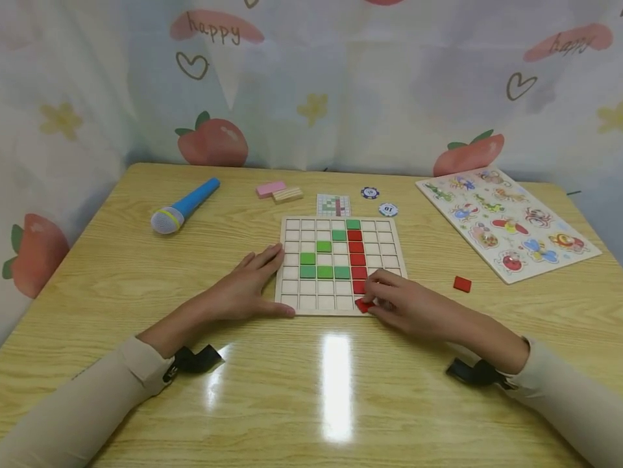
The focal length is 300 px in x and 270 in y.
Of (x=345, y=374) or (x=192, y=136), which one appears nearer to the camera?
(x=345, y=374)

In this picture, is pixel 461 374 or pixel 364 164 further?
pixel 364 164

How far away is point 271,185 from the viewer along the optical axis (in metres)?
0.65

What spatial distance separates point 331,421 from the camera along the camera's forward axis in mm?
379

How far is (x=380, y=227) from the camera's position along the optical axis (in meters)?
0.59

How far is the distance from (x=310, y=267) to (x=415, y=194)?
30.9 centimetres

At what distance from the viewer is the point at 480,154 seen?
27.08 inches

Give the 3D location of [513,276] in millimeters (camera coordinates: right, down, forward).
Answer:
(349, 81, 531)

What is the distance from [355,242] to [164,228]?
35.0cm

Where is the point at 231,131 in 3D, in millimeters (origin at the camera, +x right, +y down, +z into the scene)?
(-176, -250, 661)

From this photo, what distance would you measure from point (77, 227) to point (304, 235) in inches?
17.86

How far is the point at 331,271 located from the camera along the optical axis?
1.704 feet

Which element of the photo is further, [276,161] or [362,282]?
[276,161]

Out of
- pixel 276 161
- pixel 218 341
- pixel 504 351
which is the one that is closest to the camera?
pixel 504 351

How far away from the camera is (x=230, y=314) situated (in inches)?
16.03

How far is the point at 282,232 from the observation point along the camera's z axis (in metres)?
0.57

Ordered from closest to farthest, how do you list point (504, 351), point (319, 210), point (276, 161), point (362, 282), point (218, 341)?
point (504, 351) < point (218, 341) < point (362, 282) < point (319, 210) < point (276, 161)

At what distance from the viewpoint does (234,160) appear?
0.73m

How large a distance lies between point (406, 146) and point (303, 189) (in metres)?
0.24

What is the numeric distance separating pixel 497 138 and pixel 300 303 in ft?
1.89

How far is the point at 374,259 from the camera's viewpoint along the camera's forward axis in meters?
0.54

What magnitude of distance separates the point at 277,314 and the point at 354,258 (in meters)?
0.18

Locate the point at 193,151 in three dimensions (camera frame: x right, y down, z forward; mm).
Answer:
(-270, -209, 684)
